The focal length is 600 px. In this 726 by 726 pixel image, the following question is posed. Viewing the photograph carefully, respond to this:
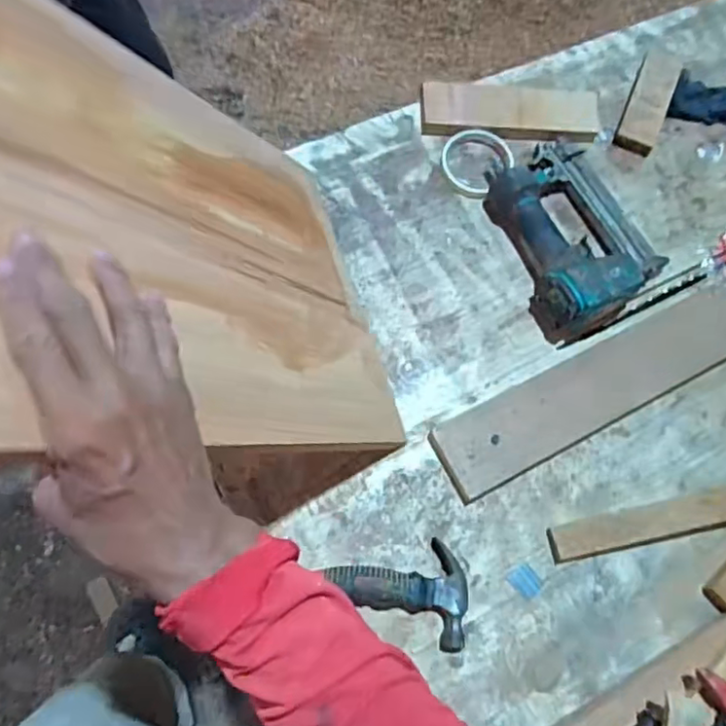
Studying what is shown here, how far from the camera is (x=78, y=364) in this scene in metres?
0.29

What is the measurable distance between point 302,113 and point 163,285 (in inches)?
61.53

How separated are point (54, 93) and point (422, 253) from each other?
424 mm

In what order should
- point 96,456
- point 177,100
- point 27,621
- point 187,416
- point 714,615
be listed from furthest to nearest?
point 27,621 > point 714,615 > point 177,100 > point 187,416 > point 96,456

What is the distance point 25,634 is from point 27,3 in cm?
134.5

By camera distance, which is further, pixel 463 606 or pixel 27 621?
pixel 27 621

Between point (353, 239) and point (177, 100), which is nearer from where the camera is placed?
point (177, 100)

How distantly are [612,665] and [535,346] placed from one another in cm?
32.9

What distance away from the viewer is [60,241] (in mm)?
353

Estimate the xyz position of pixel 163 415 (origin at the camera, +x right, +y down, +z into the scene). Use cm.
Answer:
(-10.4, 2.7, 31.5)

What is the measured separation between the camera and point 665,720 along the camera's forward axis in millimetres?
507

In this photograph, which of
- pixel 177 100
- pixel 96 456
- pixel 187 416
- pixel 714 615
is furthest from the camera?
pixel 714 615

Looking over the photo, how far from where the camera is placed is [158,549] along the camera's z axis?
0.986ft

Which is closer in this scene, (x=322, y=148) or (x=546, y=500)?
(x=546, y=500)

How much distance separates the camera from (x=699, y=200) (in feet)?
2.56

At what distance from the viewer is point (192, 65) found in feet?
6.09

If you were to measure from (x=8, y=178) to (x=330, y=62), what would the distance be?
5.820 feet

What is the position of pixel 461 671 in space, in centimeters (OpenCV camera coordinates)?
(9.2, 28.7, 56.4)

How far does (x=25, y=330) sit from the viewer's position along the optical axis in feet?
0.94

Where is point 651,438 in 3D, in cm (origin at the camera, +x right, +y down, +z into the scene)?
(31.6, 8.3, 66.2)

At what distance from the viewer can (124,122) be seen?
44.8 cm

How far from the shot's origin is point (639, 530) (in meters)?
0.62

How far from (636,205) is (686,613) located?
474mm
